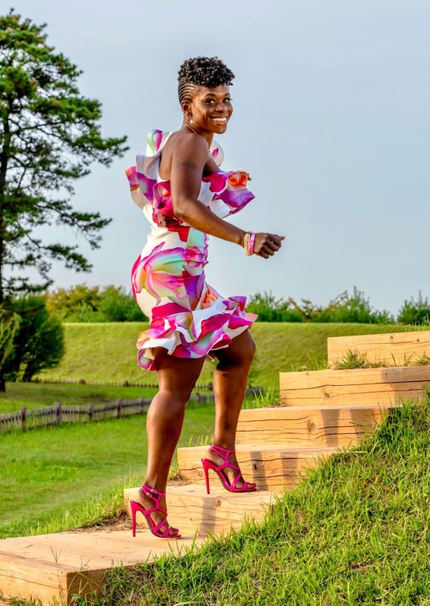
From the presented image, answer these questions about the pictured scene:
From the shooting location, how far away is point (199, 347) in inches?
139

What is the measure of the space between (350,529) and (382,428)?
0.81 metres

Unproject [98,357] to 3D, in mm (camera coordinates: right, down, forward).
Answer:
(-3945, 1837, 24625)

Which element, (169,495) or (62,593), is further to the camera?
(169,495)

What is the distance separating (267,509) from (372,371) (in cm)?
148

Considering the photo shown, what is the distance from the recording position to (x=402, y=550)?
126 inches

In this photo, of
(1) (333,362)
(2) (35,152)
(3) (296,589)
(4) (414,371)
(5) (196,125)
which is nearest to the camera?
(3) (296,589)

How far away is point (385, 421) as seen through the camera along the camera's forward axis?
4.08 m

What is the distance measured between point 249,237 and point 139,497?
54.7 inches

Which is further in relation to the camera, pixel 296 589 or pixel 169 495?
pixel 169 495

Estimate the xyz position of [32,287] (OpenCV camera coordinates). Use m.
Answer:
(-4.89, -0.40, 19.44)

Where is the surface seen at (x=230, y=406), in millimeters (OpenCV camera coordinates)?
(83, 548, 3830)

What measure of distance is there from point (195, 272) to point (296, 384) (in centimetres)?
199

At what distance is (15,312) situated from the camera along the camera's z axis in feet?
62.7

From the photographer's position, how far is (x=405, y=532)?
3281 mm

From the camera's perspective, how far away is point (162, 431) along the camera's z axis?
3.48m

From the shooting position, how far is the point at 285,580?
3.14 m

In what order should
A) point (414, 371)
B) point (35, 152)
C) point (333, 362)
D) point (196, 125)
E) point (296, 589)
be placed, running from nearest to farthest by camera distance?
point (296, 589), point (196, 125), point (414, 371), point (333, 362), point (35, 152)

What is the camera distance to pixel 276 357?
20.9 meters

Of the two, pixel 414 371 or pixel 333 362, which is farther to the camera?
pixel 333 362

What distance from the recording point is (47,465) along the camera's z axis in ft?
33.1

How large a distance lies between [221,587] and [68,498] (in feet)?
17.3

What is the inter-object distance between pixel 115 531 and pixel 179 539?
601 mm
